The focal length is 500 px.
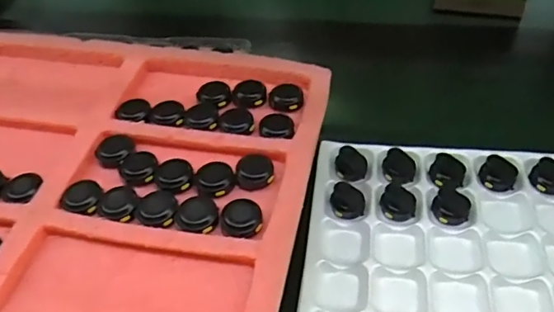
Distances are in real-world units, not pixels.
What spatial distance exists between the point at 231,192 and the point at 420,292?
6.56 inches

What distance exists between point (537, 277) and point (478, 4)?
1.457ft

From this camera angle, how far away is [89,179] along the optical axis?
392 millimetres

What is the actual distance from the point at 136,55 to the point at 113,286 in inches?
9.63

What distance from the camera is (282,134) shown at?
16.32 inches

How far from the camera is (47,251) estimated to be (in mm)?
348

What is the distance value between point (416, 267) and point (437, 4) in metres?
0.476

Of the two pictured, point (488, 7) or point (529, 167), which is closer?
point (529, 167)

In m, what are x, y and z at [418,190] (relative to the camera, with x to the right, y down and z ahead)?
(0.126, 0.030, 0.448)

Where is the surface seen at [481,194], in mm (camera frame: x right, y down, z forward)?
(179, 34, 440)

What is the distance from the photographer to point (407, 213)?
17.35 inches

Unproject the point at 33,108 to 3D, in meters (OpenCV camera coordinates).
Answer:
(-0.216, -0.042, 0.447)

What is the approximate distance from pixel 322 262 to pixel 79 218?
0.623 ft

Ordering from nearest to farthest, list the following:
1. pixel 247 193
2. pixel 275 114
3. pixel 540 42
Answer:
pixel 247 193 → pixel 275 114 → pixel 540 42

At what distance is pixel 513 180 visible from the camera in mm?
452

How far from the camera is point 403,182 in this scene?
46.5cm

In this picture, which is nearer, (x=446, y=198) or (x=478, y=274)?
(x=478, y=274)

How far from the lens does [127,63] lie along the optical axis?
48.4 cm

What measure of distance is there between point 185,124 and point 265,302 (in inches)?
6.98

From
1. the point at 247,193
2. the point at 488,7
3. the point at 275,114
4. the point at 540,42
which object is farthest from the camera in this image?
the point at 540,42

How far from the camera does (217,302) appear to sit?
0.323 metres

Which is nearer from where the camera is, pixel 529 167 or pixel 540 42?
pixel 529 167

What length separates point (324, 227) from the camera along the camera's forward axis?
43.9 cm
